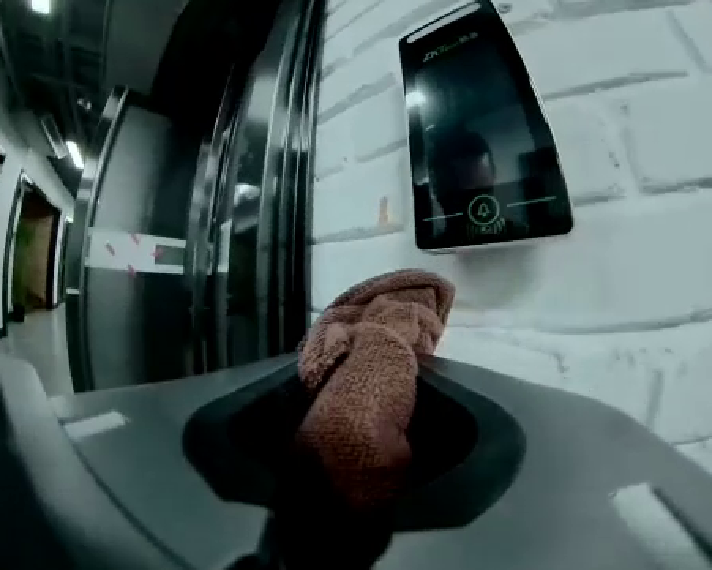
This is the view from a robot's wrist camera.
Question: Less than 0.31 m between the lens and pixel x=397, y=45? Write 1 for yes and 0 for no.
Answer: 1

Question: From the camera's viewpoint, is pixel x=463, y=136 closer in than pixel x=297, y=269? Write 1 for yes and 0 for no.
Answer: 1

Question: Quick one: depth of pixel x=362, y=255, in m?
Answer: 0.175

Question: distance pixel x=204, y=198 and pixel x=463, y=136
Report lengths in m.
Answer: 1.163

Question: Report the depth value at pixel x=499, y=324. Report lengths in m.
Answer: 0.117

